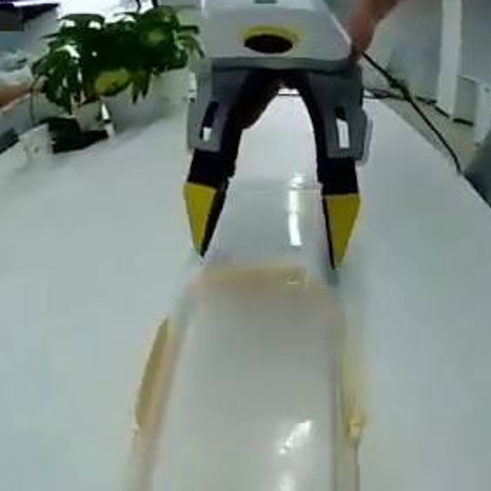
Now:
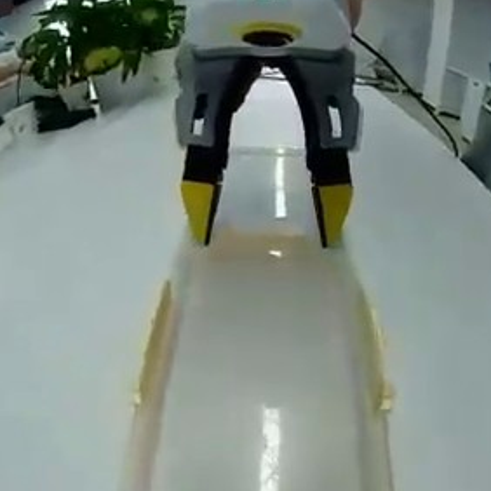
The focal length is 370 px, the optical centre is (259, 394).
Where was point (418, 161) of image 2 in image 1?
[420, 177]
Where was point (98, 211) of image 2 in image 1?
[107, 238]
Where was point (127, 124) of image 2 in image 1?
[139, 145]
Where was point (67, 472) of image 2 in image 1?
[75, 486]
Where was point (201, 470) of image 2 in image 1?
[191, 487]
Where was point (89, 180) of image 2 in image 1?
[100, 205]
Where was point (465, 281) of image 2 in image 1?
[457, 302]
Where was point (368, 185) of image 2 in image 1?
[366, 206]
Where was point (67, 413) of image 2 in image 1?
[76, 433]
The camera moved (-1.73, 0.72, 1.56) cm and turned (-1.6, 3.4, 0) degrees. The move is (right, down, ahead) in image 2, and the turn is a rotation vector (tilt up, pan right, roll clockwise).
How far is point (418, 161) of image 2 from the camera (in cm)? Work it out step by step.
Match in image 1: (420, 177)
Lens distortion: too large to triangulate
Depth ≈ 34.4 cm
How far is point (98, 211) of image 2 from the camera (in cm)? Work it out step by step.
Match in image 1: (107, 238)
Lens distortion: too large to triangulate
Depth ≈ 27.7 cm
